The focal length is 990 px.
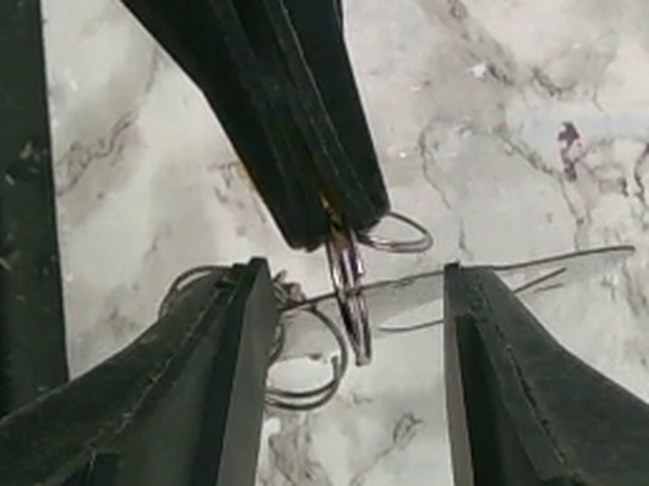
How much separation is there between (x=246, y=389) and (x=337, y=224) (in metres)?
0.03

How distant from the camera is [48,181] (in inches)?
15.48

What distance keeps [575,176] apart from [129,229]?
0.18m

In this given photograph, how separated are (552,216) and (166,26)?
11.39 inches

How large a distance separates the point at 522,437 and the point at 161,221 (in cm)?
31.8

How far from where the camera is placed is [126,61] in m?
0.40

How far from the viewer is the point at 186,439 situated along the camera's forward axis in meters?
0.10

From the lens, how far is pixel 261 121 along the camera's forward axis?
0.14m

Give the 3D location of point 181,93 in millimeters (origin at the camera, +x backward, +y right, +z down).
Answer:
(-396, -57, -60)

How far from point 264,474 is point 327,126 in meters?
0.26

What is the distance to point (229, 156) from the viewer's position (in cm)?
39.3

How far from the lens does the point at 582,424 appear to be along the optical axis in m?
0.08

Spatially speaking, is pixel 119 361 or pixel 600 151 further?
pixel 600 151

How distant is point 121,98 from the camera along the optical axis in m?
0.40

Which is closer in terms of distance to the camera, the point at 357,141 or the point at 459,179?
the point at 357,141

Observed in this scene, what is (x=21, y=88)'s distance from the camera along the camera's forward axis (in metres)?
0.40

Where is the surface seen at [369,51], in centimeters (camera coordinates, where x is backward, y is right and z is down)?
(-40.2, 1.9, -7.9)

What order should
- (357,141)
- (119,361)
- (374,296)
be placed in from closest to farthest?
(119,361) → (357,141) → (374,296)

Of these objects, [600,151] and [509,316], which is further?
[600,151]

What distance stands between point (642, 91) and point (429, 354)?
0.14 metres

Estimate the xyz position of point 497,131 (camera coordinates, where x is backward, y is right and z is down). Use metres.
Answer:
(-0.398, 0.071, -0.046)

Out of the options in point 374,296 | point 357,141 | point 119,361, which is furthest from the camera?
point 374,296

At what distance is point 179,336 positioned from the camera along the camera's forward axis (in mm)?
112
